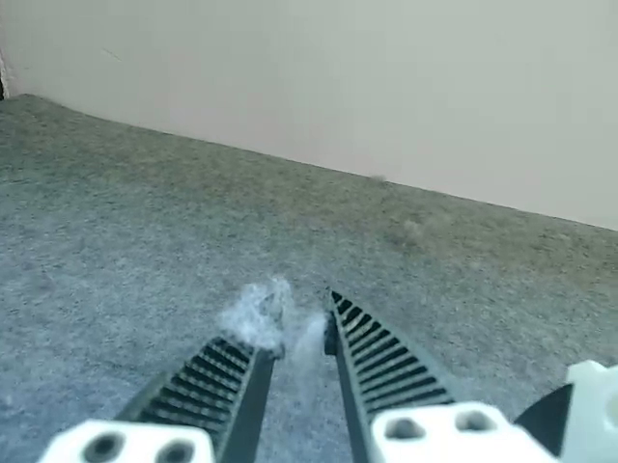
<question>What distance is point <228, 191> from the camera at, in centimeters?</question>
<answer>about 39.7 centimeters</answer>
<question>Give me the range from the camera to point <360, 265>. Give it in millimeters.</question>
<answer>about 333 millimeters</answer>
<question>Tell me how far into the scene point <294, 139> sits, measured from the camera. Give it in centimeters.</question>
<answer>about 45.3 centimeters</answer>
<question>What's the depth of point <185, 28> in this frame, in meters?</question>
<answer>about 0.418 meters</answer>
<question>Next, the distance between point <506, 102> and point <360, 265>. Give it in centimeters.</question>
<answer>about 20.1 centimeters</answer>
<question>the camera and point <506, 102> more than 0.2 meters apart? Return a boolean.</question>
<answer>true</answer>
